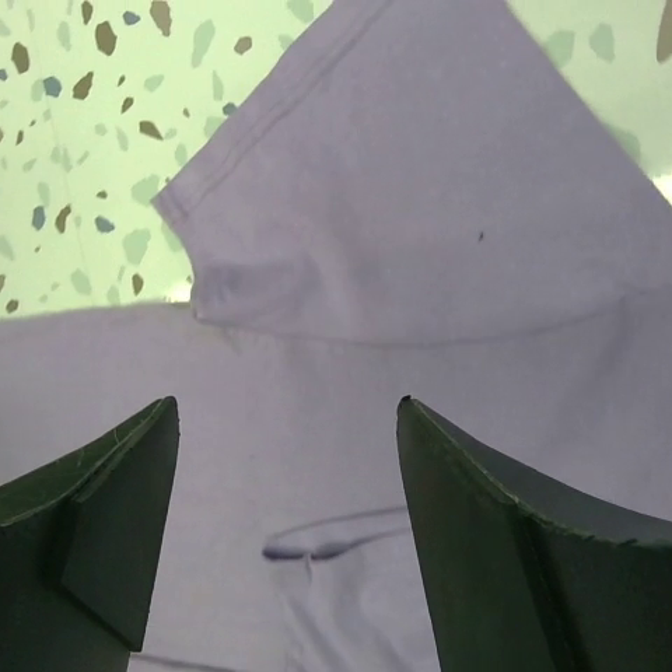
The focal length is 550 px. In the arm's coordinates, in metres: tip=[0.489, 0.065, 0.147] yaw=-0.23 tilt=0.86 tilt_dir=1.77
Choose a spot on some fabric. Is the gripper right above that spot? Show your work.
Fabric: pixel (529, 294)
Going straight down, the gripper lands at: (407, 351)
Offset right in the image ≈ 0.054 m
Offset up in the image ≈ 0.028 m
Image right, in the arm's axes = (cos(yaw), sin(yaw)) = (cos(-0.23), sin(-0.23)) = (0.974, -0.228)
Image up, in the arm's axes = (-sin(yaw), cos(yaw)) = (0.228, 0.974)
Move = offset right * image right + offset up * image up = 0.054 * (0.974, -0.228) + 0.028 * (0.228, 0.974) = (0.059, 0.015) m
Target = tip + move = (0.489, 0.065) + (0.059, 0.015) = (0.548, 0.080) m
Length of the move = sqrt(0.059^2 + 0.015^2) = 0.061 m
Lined up (within 0.02 m)? 0.061 >= 0.02, so no
